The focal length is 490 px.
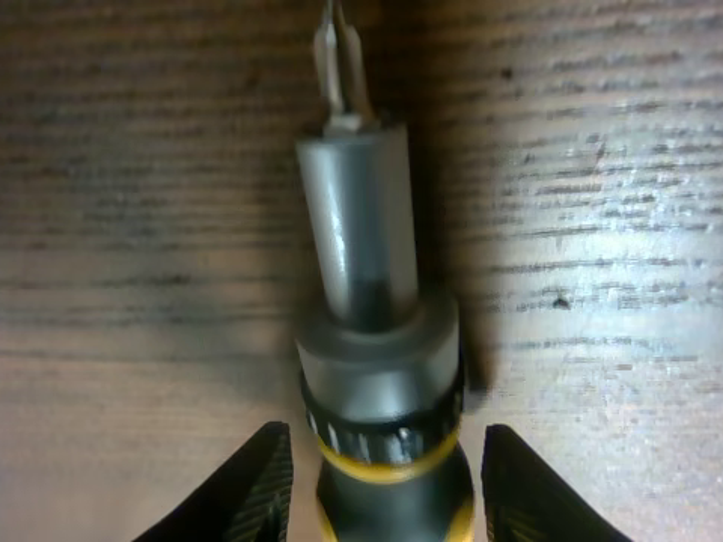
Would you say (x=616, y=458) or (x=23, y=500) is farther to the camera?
(x=23, y=500)

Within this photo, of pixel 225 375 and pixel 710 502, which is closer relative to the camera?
pixel 225 375

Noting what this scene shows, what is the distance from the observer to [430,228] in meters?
0.071

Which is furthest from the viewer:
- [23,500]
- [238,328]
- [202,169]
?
[23,500]

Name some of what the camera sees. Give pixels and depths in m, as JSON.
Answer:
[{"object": "screwdriver", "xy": [359, 258], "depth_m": 0.063}]

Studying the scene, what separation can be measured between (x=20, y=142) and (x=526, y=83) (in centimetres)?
6.6

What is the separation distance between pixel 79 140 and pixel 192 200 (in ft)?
0.052

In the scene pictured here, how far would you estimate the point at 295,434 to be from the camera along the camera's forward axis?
0.113m

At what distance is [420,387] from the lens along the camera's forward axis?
69 millimetres

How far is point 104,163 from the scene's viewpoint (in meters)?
0.068

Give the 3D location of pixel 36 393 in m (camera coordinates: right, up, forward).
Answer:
(-0.071, -0.027, 0.110)

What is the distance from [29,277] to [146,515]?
0.334 ft

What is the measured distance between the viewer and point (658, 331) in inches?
3.18

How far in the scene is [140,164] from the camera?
0.223ft

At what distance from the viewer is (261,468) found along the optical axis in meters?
0.075

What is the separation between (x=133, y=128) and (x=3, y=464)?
4.76 inches

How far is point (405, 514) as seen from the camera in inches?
3.13

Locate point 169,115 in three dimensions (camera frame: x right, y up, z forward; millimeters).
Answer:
(-24, 20, 63)
